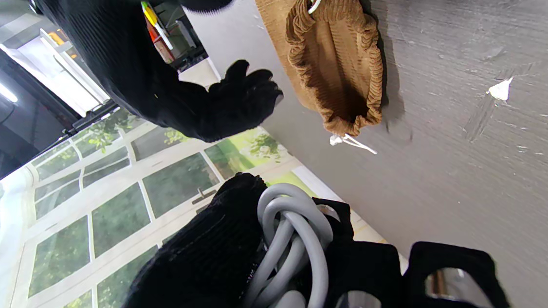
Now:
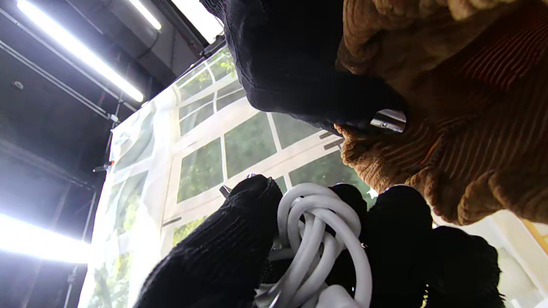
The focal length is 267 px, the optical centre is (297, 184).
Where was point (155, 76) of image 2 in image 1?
[9, 153]
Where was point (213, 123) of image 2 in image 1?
[79, 201]
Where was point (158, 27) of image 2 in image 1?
[14, 99]
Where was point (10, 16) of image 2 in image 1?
out of view
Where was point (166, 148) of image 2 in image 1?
[15, 235]
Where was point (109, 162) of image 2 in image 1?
out of view
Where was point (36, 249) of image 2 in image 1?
out of view
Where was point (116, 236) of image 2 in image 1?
out of view
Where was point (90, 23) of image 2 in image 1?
out of view
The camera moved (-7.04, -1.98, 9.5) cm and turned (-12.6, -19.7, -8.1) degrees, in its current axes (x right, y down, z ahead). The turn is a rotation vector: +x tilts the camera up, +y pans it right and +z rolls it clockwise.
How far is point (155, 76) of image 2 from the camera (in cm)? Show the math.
In image 1: (9, 153)
Lens distortion: too large to triangulate
Depth by eye ≈ 341.8 cm
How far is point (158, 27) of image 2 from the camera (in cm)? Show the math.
In image 1: (14, 99)
Lens distortion: too large to triangulate
Depth by eye ≈ 326.7 cm
